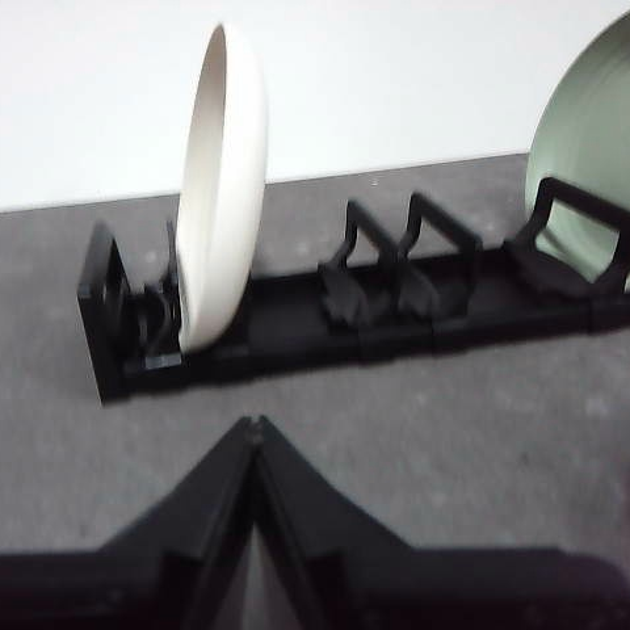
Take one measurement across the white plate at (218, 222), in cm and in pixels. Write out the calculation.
Physical span ≈ 16.5 cm
Edges: (200, 348), (244, 38)
Span in pixels = √((244 − 200)² + (348 − 38)²) = 313 px
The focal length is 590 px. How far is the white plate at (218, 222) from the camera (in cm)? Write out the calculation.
Distance = focal length × physical span ÷ span in pixels = 590 × 16.5 ÷ 313 = 31.1 cm
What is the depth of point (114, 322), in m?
0.36
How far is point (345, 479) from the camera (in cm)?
29.7
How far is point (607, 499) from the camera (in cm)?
27.6
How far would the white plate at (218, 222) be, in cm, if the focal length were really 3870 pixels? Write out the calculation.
Distance = focal length × physical span ÷ span in pixels = 3870 × 16.5 ÷ 313 = 204.0 cm
